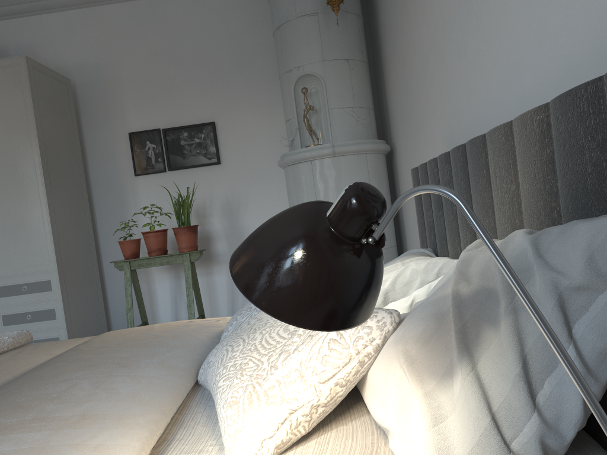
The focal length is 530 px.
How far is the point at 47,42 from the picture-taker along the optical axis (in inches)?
162

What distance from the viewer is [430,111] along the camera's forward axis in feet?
7.94

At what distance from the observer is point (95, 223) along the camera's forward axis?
417cm

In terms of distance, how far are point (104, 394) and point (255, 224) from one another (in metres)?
3.07

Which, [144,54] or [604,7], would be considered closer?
[604,7]

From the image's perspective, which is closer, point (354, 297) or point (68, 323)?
point (354, 297)

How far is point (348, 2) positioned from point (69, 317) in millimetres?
2768

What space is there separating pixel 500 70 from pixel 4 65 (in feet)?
10.5

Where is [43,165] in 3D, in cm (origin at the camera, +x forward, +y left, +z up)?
(343, 170, 47)

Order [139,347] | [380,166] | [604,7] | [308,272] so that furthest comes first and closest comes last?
[380,166] > [139,347] > [604,7] > [308,272]

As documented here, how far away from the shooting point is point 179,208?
11.9 feet

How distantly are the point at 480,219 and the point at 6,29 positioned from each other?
4.25 m

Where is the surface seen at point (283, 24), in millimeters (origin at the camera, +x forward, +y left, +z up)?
(3438, 130, 1391)

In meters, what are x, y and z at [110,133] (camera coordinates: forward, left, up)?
(4.14, 1.52, 0.82)

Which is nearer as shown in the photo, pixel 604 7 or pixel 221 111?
pixel 604 7

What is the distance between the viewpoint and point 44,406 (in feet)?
3.45

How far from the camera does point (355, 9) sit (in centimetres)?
344

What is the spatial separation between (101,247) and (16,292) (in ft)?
2.70

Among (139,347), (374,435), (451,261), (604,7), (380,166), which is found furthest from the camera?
(380,166)

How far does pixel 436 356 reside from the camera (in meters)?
0.74

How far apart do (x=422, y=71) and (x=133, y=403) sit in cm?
201

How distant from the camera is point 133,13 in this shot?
13.4 ft

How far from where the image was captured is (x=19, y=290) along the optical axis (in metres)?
3.45
